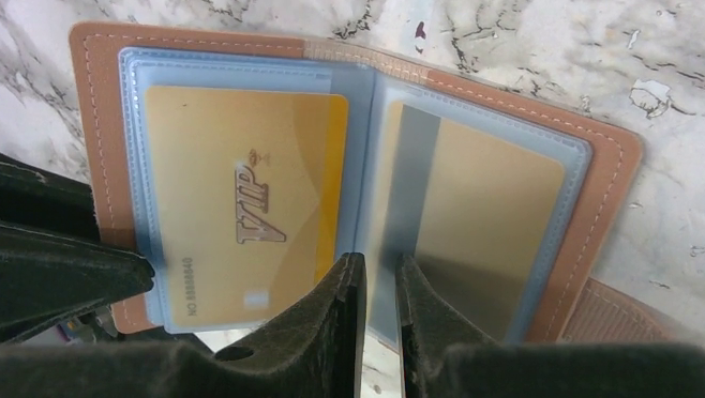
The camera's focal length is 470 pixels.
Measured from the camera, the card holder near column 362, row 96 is 14.1 cm away.
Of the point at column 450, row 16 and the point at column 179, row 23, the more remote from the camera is the point at column 179, row 23.
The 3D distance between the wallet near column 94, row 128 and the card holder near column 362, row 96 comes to 7.4 cm.
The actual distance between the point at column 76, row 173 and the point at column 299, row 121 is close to 24.3 cm.
